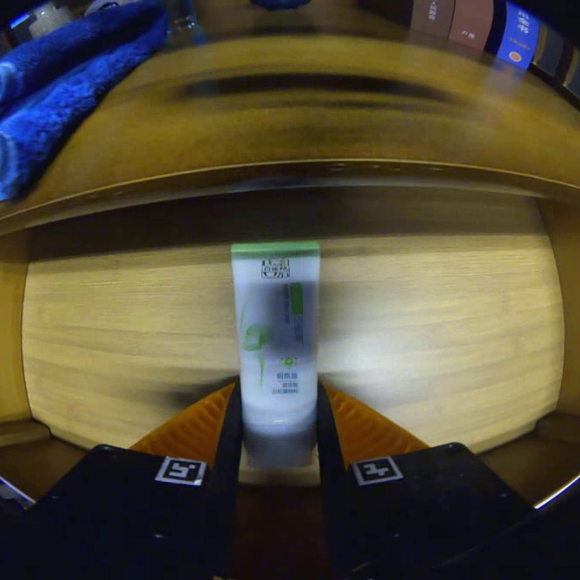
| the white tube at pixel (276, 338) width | 3.3 cm |
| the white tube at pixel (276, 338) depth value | 11.7 cm |
